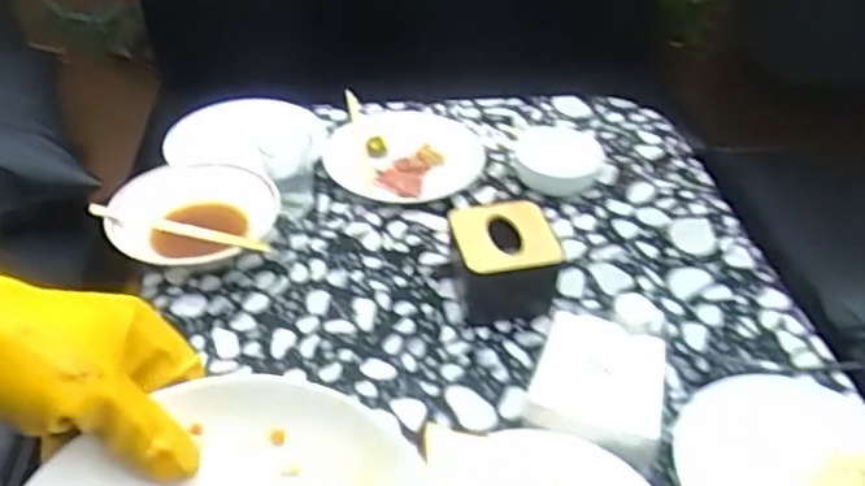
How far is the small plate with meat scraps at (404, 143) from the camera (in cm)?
105.9
